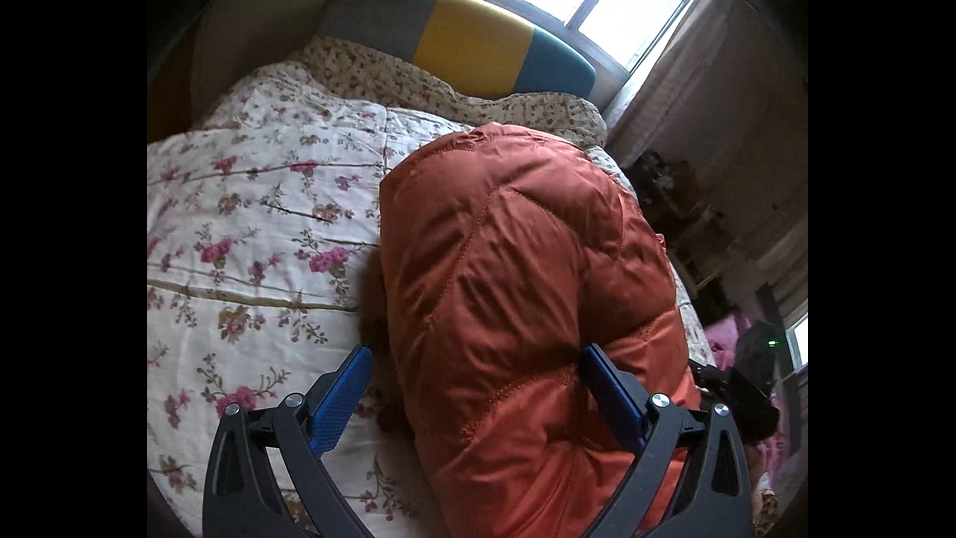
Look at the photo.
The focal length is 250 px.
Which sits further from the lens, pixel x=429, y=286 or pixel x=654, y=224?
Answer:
Pixel x=654, y=224.
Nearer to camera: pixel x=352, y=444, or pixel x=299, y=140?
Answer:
Pixel x=352, y=444.
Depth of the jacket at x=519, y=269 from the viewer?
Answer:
98 millimetres.
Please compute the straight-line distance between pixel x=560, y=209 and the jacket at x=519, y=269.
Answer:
39 millimetres.
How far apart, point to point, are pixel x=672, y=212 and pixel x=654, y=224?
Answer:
155 millimetres.
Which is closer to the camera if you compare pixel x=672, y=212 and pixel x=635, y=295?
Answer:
Pixel x=635, y=295.
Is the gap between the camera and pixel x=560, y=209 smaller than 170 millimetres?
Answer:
Yep.
